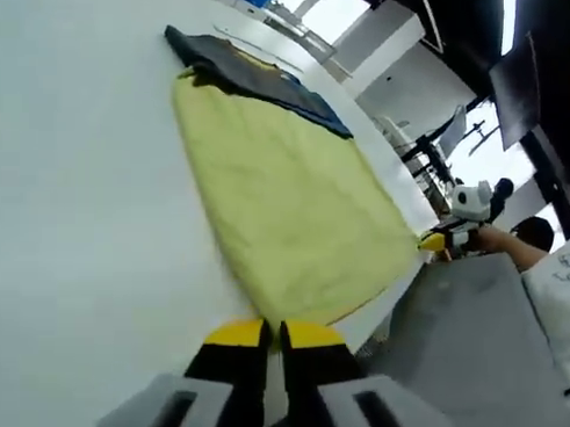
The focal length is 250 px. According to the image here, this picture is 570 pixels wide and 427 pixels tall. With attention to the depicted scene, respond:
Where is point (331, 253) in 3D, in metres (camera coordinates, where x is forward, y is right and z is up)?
(0.198, 0.039, -0.033)

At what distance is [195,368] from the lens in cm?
6.7

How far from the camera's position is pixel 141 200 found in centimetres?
11.5

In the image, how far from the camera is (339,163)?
332 millimetres

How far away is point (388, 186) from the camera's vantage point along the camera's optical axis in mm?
468

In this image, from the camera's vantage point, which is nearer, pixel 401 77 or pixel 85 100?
pixel 85 100

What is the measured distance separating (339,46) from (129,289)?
16.688ft

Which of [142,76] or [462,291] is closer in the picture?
[142,76]

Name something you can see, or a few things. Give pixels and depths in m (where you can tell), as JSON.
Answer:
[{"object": "yellow garment", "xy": [286, 189], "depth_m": 0.205}, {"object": "white table", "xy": [42, 178]}]

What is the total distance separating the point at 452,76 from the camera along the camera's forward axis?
11.759 feet

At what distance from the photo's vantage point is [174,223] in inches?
4.85

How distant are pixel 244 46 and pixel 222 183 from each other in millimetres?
417

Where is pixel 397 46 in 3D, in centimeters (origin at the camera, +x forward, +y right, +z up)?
(345.3, 216.2, 312.4)

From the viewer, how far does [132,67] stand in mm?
165

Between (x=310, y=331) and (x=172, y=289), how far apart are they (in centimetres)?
6.7

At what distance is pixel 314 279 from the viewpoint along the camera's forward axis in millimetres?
167

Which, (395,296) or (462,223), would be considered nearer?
(395,296)

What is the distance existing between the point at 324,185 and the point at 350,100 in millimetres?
758
